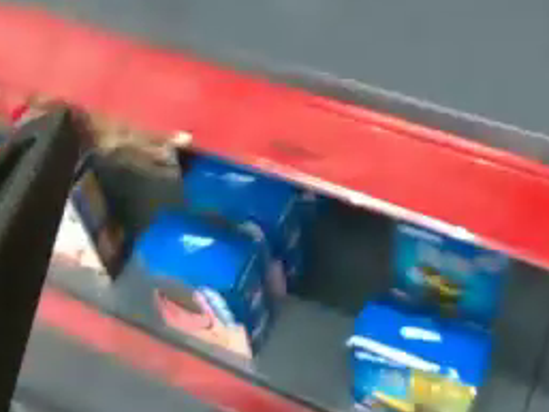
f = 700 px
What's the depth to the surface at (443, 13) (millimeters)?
297 mm
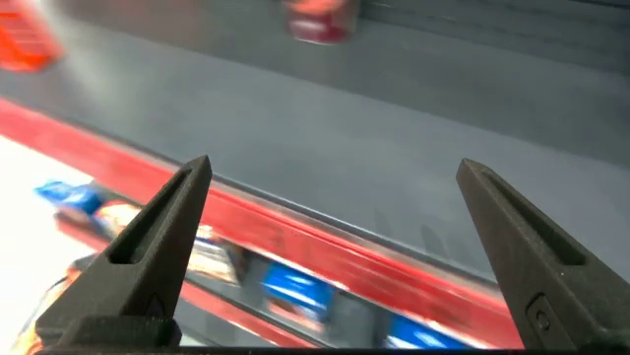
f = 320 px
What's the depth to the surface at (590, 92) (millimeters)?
347 mm
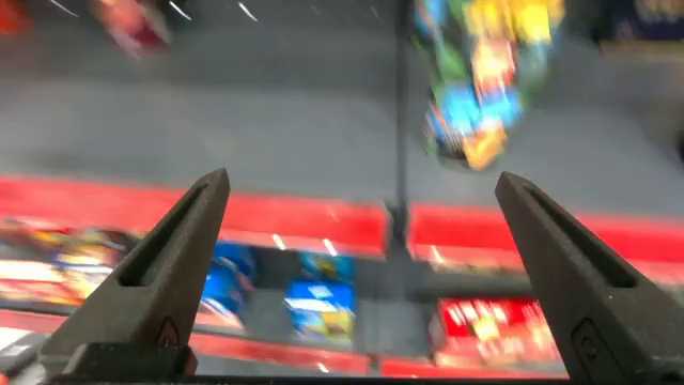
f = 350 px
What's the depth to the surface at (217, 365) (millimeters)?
644 mm
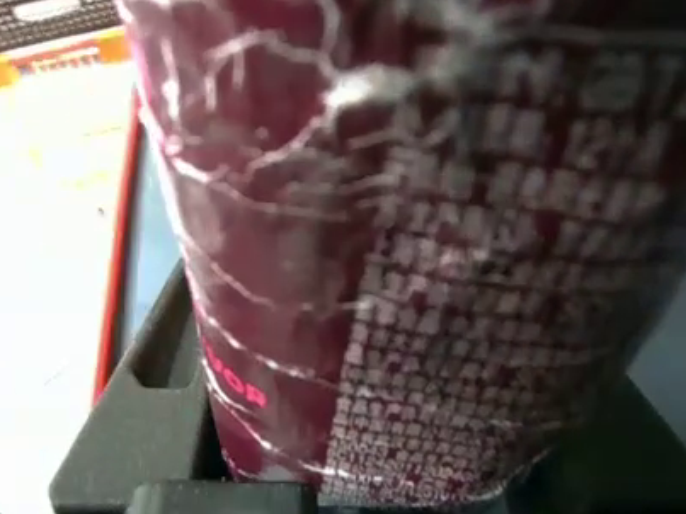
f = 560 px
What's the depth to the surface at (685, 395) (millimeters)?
212 mm
